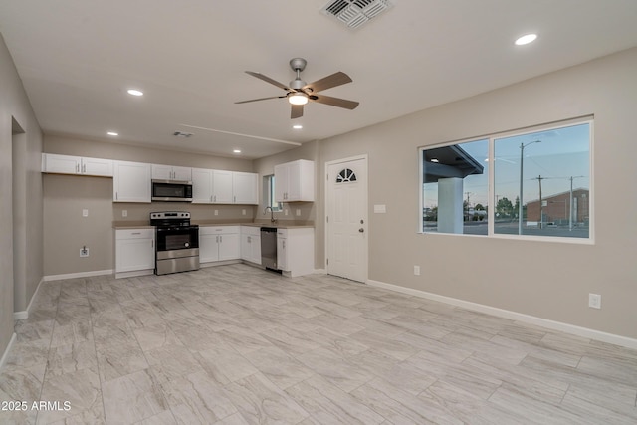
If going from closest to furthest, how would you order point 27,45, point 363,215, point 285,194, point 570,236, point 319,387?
point 319,387
point 27,45
point 570,236
point 363,215
point 285,194

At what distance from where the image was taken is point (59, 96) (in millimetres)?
3486

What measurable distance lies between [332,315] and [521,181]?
2648 mm

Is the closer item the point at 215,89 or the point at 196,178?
the point at 215,89

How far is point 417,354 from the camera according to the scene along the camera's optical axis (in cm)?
246

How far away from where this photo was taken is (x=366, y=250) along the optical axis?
15.7ft

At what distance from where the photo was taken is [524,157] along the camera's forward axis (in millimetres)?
3275

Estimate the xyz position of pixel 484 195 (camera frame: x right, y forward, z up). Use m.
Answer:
(2.06, 3.59, 0.21)

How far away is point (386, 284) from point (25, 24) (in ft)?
15.6

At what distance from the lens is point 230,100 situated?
3.67 m

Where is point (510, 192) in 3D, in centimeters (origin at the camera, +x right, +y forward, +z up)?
(223, 337, 23)

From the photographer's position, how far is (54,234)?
5152 millimetres

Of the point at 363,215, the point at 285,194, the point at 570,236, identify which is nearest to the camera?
the point at 570,236

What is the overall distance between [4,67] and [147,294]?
3070mm

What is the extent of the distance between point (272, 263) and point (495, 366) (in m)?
4.10

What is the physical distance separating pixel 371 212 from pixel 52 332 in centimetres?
416

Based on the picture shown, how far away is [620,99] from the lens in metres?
2.59

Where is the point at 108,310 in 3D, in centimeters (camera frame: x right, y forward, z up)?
(-260, 359, -121)

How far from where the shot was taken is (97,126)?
466 cm

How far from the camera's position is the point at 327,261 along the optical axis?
218 inches

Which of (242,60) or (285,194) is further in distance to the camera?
(285,194)

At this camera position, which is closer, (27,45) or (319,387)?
(319,387)

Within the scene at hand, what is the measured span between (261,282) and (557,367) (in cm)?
400
